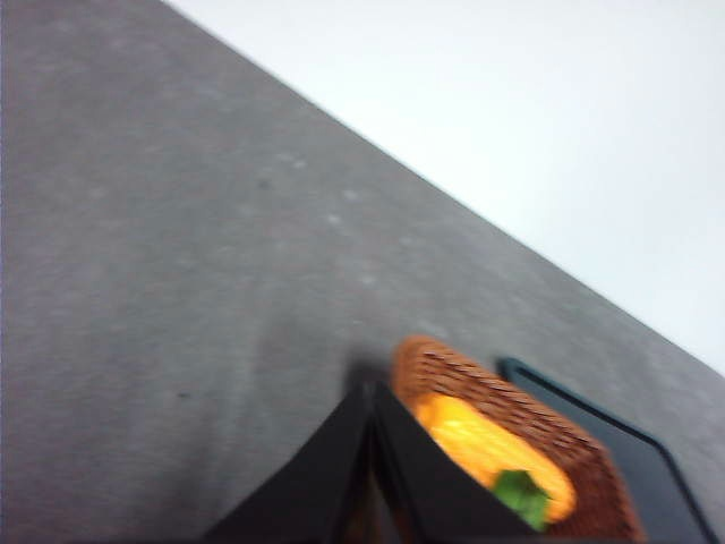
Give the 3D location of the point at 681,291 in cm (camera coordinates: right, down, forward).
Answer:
(55.8, 3.8, 95.0)

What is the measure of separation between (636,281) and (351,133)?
22.86 inches

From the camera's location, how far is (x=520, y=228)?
856mm

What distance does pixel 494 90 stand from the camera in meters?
0.72

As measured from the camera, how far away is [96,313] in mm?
276

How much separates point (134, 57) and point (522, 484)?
0.50 m

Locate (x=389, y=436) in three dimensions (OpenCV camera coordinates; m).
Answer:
(0.002, 0.031, 0.097)

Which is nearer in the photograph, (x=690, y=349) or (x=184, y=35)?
(x=184, y=35)

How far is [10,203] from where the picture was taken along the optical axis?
0.952 feet

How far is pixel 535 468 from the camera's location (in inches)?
12.72

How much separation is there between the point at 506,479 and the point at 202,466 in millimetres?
173

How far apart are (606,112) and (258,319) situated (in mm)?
626

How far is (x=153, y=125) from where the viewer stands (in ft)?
1.43

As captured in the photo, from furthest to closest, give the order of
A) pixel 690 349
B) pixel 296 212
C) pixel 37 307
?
pixel 690 349 > pixel 296 212 > pixel 37 307

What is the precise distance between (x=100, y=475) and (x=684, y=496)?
581 millimetres

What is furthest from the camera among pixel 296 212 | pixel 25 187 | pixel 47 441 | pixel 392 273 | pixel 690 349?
pixel 690 349

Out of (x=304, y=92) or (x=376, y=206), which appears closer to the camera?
(x=376, y=206)

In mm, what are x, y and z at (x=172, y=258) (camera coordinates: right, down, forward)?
(-134, -8, 340)

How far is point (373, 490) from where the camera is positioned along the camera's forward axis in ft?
0.38

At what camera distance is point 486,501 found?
7.6 centimetres

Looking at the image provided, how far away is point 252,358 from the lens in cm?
32.1

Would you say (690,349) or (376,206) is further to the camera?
(690,349)

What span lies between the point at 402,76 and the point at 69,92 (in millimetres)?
430
